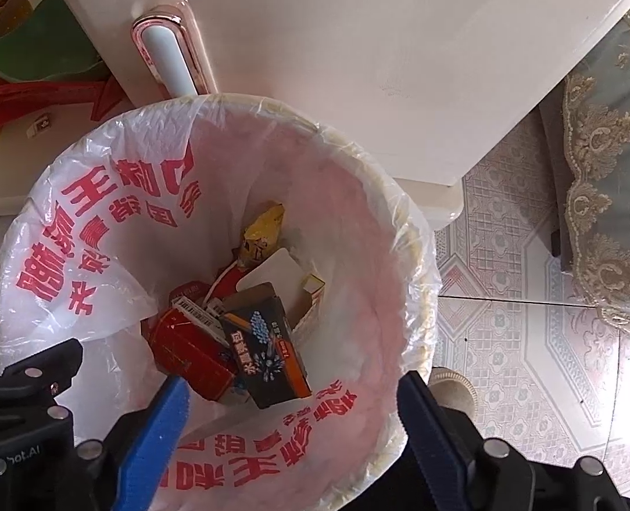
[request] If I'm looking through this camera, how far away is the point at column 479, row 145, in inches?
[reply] 10.0
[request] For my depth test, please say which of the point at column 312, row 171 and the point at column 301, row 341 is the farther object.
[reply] point at column 301, row 341
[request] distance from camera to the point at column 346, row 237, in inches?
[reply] 8.7
